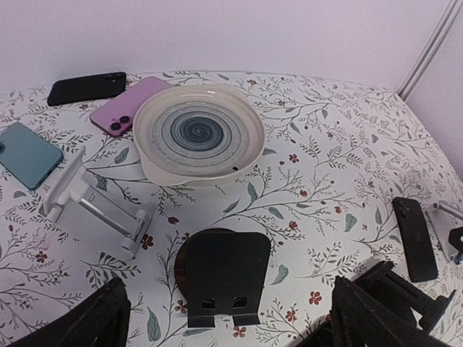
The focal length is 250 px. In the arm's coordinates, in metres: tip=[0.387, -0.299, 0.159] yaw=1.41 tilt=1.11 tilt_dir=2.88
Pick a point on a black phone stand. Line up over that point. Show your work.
Black phone stand: pixel (226, 267)
Where the gripper would land: (200, 315)
Error right in the image ≈ 0.015 m
Error up in the image ≈ 0.037 m
Image right, in the arm's axes = (cos(yaw), sin(yaw)) = (cos(1.41), sin(1.41)) = (0.160, 0.987)
Image up, in the arm's axes = (-sin(yaw), cos(yaw)) = (-0.987, 0.160)
Move = error right * image right + error up * image up = 0.015 * (0.160, 0.987) + 0.037 * (-0.987, 0.160) = (-0.034, 0.021) m
Goal = tip + move = (0.387, -0.299) + (-0.034, 0.021) = (0.353, -0.278) m
Length of the move = sqrt((-0.034)^2 + 0.021^2) = 0.040 m
Lined up before moving (within 0.02 m)? 0.040 >= 0.02, so no
